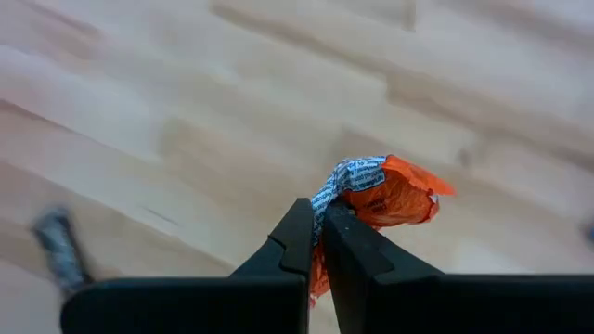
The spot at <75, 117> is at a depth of 25 centimetres.
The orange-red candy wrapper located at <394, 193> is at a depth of 10 centimetres.
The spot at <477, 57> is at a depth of 22 centimetres.
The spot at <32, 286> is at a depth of 25 centimetres.
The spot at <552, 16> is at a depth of 22 centimetres.
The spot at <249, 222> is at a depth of 23 centimetres.
